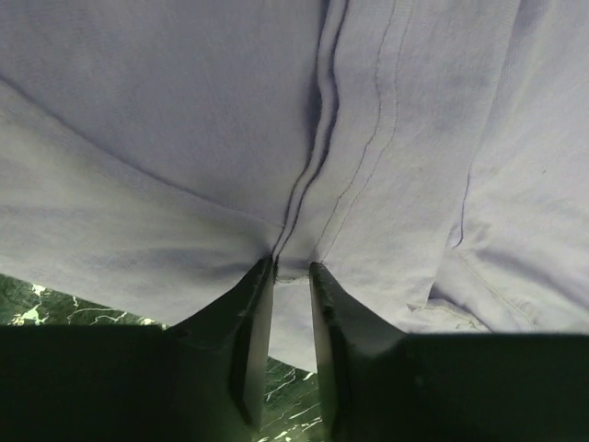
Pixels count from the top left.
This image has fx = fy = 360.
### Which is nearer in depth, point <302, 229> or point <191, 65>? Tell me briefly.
Point <191, 65>.

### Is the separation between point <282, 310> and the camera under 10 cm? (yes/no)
no

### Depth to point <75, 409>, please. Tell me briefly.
3.0 cm or so.

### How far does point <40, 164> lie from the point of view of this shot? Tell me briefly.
About 8.8 cm from the camera.

